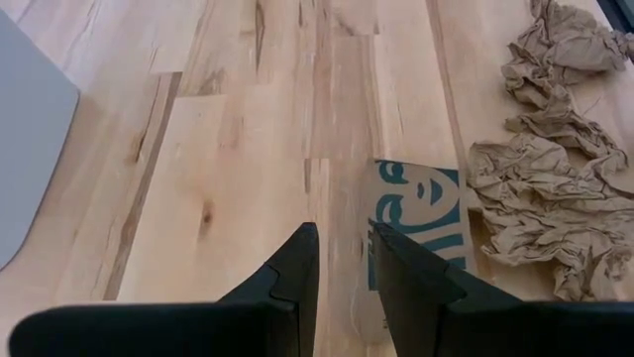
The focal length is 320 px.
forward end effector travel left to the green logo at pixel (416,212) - 71 millimetres
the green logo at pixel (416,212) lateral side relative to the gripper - right
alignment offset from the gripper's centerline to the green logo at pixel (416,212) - 45 millimetres right / 24 millimetres down
